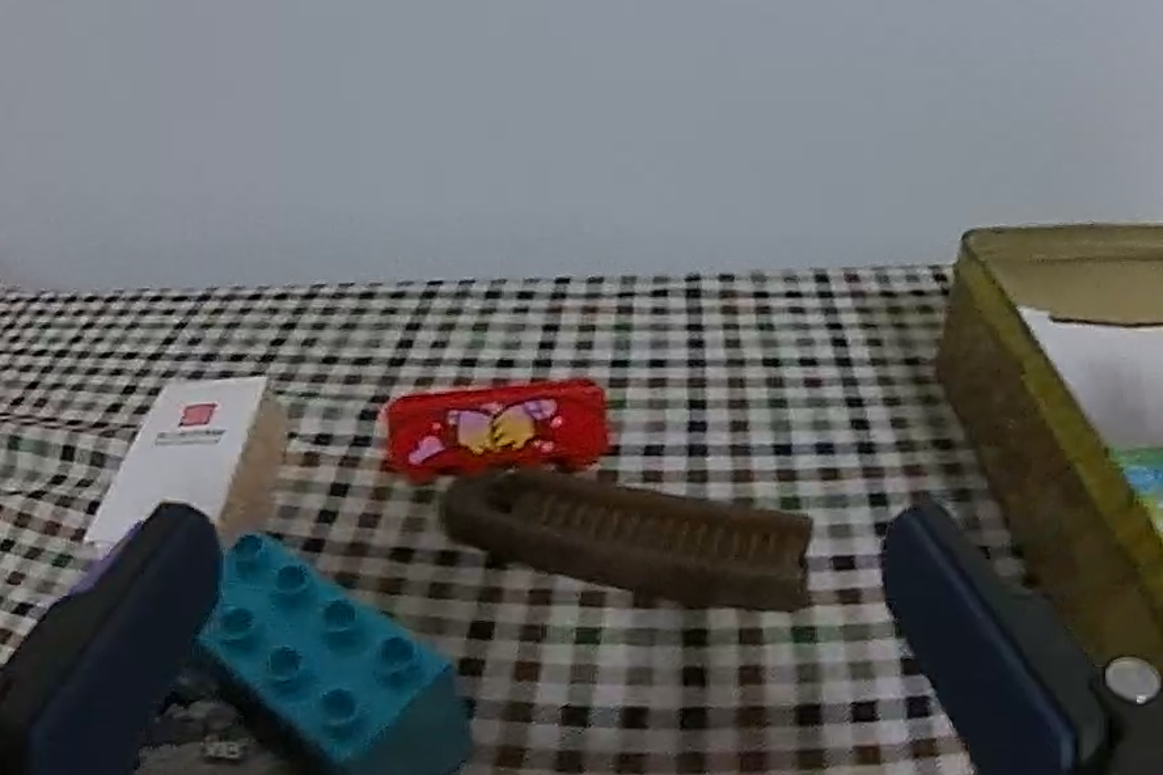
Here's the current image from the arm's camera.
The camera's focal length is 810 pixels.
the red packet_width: 2 cm
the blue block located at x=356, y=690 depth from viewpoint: 13 cm
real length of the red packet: 6 cm
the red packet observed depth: 22 cm
